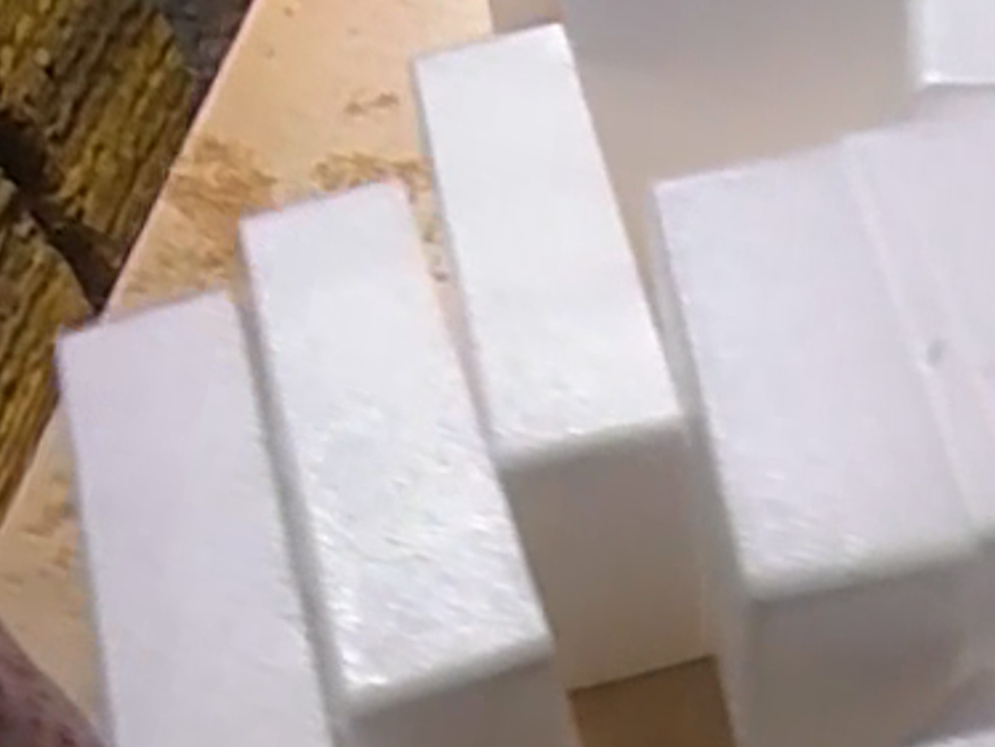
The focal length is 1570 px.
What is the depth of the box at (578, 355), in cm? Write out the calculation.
Edge pixels: (476, 43), (655, 670)
True size: about 28.7 cm
Size in the image = sqrt((655 - 476)^2 + (670 - 43)^2) = 652 px
Depth = focal length * true size / size in the image = 1570 * 28.7 / 652 = 69.1 cm
